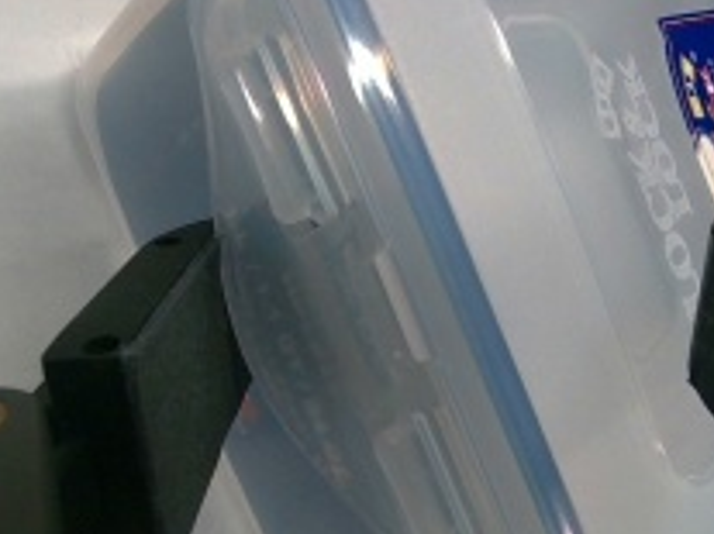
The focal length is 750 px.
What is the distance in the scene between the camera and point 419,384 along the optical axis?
7.2cm

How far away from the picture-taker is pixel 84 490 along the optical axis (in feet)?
0.231

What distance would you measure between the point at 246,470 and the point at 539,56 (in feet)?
0.241

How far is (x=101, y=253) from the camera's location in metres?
0.125

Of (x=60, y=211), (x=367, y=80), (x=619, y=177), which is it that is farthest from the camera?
(x=60, y=211)

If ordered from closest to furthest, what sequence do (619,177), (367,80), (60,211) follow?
1. (367,80)
2. (619,177)
3. (60,211)

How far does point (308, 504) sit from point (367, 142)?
60 millimetres

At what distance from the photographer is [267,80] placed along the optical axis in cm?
7.3

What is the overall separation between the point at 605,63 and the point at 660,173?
0.68 inches

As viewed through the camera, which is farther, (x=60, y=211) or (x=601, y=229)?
(x=60, y=211)

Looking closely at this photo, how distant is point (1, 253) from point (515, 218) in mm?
80

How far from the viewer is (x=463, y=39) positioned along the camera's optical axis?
82 millimetres

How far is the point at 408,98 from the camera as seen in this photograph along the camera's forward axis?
0.242 feet

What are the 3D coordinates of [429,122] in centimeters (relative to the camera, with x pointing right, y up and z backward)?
(0.7, 1.4, -7.5)

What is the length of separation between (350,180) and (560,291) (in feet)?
0.090

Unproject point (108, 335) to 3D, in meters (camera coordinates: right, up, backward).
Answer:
(-0.023, -0.007, -0.072)

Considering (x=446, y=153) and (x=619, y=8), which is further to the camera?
(x=619, y=8)

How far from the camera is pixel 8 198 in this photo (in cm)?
12.0

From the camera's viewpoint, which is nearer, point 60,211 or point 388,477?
point 388,477

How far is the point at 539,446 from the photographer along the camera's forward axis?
7.3 centimetres

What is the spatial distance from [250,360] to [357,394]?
0.023m

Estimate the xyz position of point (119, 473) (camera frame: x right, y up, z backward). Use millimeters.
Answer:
(-22, -19, -71)

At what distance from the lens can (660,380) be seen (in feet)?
0.295
